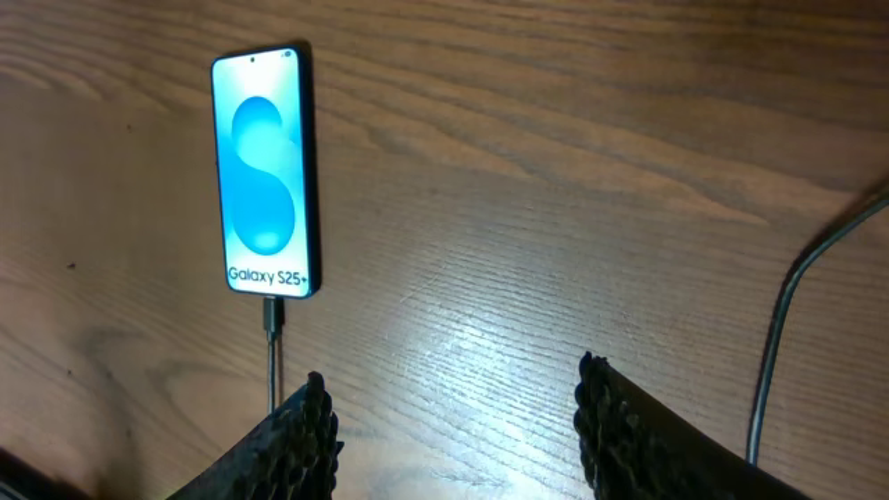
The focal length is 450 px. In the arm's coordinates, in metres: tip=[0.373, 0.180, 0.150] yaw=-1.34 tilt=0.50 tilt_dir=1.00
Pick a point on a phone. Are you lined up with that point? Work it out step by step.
Phone: pixel (264, 109)
Spot straight below the gripper: (545, 291)
Offset right in the image ≈ -0.172 m
Offset up in the image ≈ 0.106 m
Image right, in the arm's axes = (cos(yaw), sin(yaw)) = (cos(-1.34), sin(-1.34)) = (0.229, -0.973)
Image up, in the arm's axes = (-sin(yaw), cos(yaw)) = (0.973, 0.229)
Move = offset right * image right + offset up * image up = -0.172 * (0.229, -0.973) + 0.106 * (0.973, 0.229) = (0.064, 0.192) m
Target = tip + move = (0.373, 0.180) + (0.064, 0.192) = (0.437, 0.372) m
Length of the move = sqrt(0.064^2 + 0.192^2) = 0.202 m
Lined up (within 0.02 m)? 0.202 >= 0.02, so no
